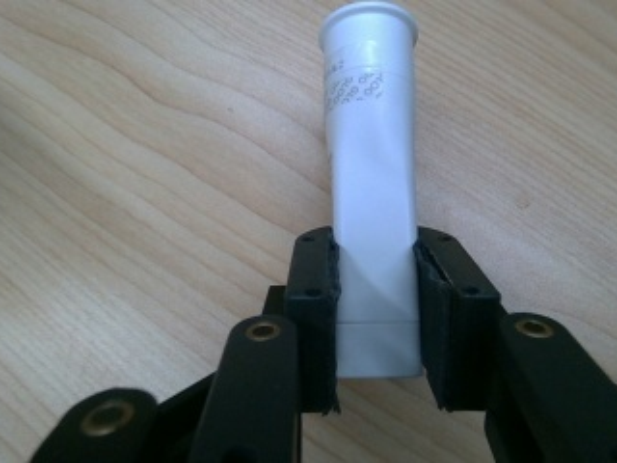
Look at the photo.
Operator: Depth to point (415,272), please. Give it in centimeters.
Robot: It's 8.0 centimeters away.
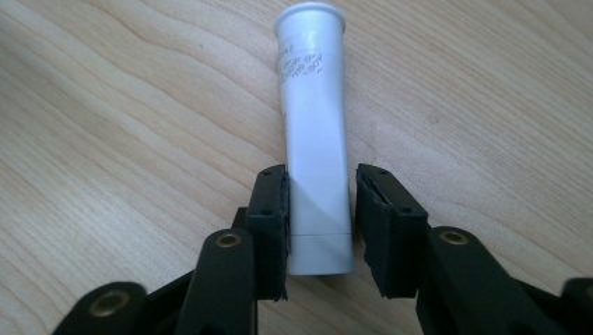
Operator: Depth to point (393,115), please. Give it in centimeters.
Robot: It's 12.2 centimeters away.
